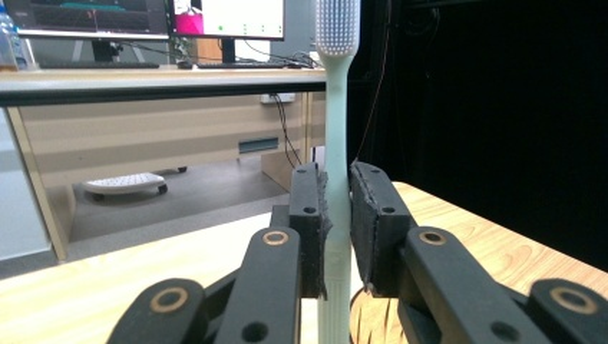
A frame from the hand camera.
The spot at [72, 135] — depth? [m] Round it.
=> ~1.2 metres
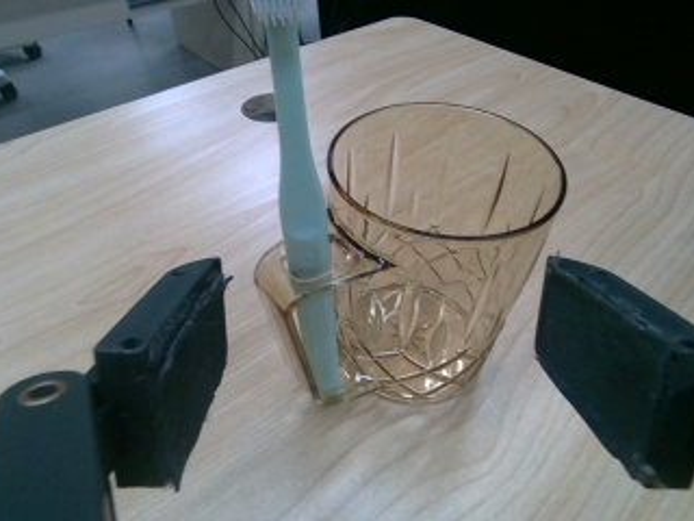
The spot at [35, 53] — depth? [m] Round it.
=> ~1.9 metres
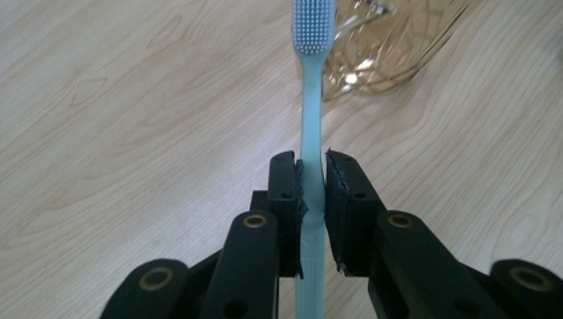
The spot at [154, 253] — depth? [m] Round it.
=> ~0.2 metres
